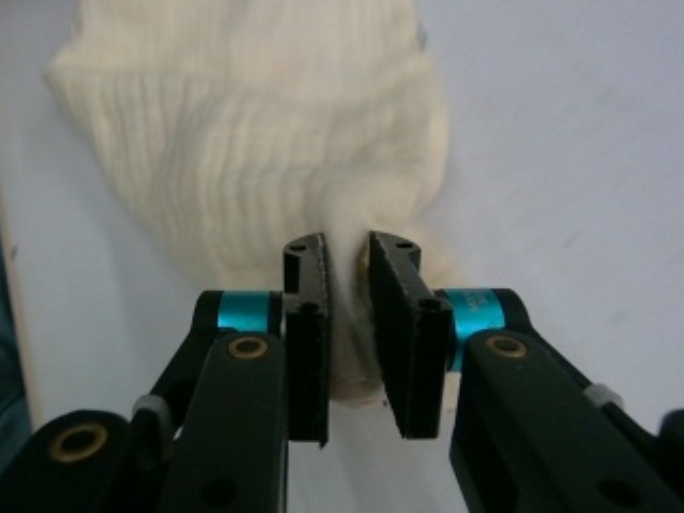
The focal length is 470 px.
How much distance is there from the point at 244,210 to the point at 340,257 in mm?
57

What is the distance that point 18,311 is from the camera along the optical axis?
164mm

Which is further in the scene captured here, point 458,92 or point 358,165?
point 458,92

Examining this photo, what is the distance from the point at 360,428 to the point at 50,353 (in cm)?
11.2

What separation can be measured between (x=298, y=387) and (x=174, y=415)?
21 millimetres

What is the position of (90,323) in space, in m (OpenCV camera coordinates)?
(-0.092, 0.025, 0.162)

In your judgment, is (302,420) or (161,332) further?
(161,332)

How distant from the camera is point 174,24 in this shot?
216 mm

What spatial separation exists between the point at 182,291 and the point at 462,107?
14.5 centimetres

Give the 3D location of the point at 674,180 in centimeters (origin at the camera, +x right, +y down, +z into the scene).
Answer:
(13.1, -3.0, 19.7)

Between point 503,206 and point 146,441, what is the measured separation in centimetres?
16.5

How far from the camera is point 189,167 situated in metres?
0.18

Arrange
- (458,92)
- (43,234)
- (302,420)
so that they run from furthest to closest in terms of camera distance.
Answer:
1. (458,92)
2. (43,234)
3. (302,420)

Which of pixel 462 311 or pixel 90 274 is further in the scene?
pixel 90 274

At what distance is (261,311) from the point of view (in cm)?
8.5

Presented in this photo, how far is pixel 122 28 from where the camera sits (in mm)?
210

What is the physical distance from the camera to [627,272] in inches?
6.99

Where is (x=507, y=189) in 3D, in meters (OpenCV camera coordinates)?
(0.066, -0.027, 0.193)

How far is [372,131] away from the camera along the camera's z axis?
200 millimetres

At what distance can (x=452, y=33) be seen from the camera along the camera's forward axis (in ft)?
0.77

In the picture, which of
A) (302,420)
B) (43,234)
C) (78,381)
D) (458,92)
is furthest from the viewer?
(458,92)

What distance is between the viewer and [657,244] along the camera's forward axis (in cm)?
18.3

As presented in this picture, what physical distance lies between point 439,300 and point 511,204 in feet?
0.40
